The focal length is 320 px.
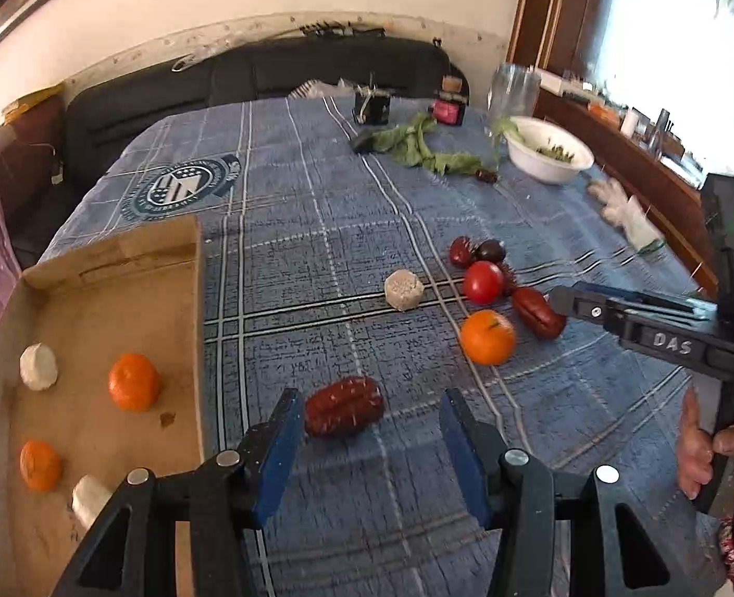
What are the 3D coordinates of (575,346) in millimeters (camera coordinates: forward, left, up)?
(208, -162, -36)

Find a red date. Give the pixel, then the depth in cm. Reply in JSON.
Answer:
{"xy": [343, 405], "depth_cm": 15.1}

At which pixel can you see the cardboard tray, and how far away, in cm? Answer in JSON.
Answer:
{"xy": [113, 285], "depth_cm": 20.5}

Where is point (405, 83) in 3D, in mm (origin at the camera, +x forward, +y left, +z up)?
(1092, -151, 880)

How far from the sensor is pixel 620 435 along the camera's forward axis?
0.518 feet

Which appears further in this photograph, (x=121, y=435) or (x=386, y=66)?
(x=386, y=66)

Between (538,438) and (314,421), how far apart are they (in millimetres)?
133

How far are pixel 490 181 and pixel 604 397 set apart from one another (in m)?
0.28

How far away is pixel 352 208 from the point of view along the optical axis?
0.964ft

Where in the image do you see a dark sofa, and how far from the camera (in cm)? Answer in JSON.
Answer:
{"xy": [270, 76], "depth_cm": 97.7}

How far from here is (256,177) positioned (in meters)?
0.33

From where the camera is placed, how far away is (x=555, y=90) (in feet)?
2.46

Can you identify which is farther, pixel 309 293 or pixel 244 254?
pixel 244 254

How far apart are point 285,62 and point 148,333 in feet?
4.04

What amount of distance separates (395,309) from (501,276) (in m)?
0.08

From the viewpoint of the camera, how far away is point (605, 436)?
0.16m

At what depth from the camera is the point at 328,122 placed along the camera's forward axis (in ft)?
1.50

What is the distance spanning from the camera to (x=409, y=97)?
113.0cm

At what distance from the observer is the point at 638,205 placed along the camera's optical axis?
14.05 inches

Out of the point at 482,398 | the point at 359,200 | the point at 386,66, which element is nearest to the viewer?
the point at 482,398
